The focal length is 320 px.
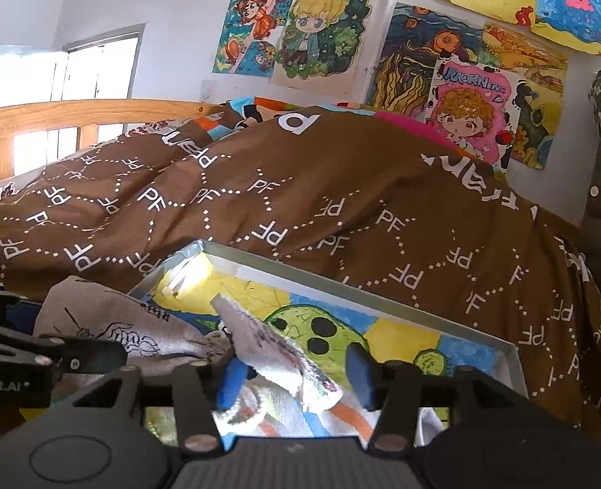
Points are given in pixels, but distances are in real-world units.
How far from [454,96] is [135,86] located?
4.221 ft

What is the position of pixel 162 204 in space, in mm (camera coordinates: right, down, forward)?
(-161, -49, 353)

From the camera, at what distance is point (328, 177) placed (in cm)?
42.3

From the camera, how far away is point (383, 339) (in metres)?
0.29

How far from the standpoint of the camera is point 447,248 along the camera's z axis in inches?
14.06

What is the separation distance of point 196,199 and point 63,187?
0.640ft

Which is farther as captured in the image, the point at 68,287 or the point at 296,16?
the point at 296,16

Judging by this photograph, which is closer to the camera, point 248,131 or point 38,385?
point 38,385

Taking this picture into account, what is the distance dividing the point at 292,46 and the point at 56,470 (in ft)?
3.54

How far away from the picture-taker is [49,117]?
42.1 centimetres

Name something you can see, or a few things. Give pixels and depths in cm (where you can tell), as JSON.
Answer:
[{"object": "grey sock", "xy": [119, 326], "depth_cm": 18.0}, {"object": "white striped sock", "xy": [289, 360]}, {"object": "wooden bed rail", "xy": [53, 120], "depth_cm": 43.3}]

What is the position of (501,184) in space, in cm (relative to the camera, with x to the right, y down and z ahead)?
(33.3, -10.7, 45.7)

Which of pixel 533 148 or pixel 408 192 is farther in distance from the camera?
pixel 533 148

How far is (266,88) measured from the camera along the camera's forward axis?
0.96 metres

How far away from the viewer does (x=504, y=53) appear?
0.64 m

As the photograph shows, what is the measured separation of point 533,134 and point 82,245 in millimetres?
978

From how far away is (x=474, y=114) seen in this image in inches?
28.45

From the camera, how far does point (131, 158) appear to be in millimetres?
493
